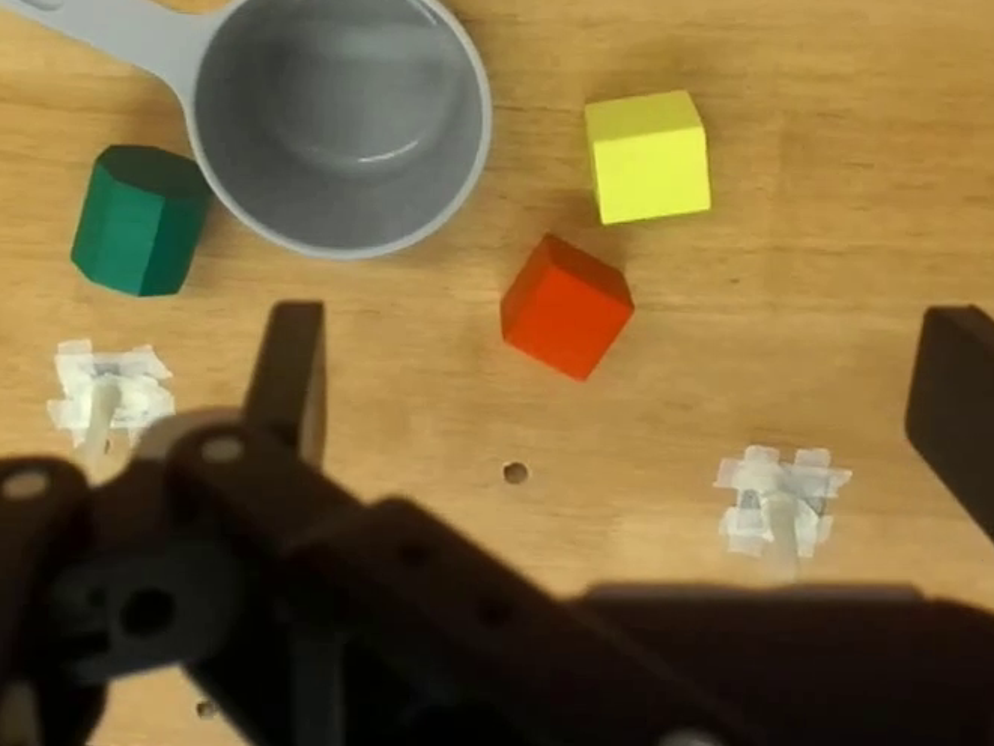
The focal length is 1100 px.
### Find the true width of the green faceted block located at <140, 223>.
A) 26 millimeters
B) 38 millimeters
B

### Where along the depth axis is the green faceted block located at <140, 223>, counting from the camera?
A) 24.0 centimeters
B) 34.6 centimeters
B

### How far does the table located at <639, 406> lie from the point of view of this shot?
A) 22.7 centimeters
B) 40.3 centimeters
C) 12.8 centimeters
B

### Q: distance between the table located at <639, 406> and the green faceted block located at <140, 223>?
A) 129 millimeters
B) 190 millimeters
B

